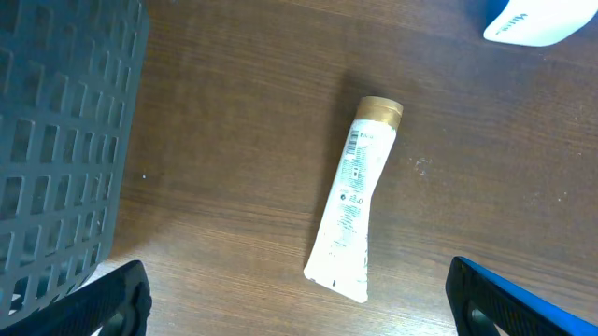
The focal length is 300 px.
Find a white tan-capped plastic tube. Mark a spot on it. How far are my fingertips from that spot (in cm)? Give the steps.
Where the fingertips would meet: pixel (296, 276), depth ≈ 9.5 cm
White tan-capped plastic tube: pixel (337, 262), depth ≈ 32.4 cm
Forward = object depth − fingertip depth = 32.4 − 9.5 = 22.9 cm
Right of the fingertips ≈ 4.1 cm
Down from the fingertips ≈ 6.7 cm
Distance = √(forward² + right² + down²) = √(22.9² + 4.1² + 6.7²) = 24.2 cm
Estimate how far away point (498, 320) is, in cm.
6.7
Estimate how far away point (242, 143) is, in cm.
35.5
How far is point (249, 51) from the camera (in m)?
0.357
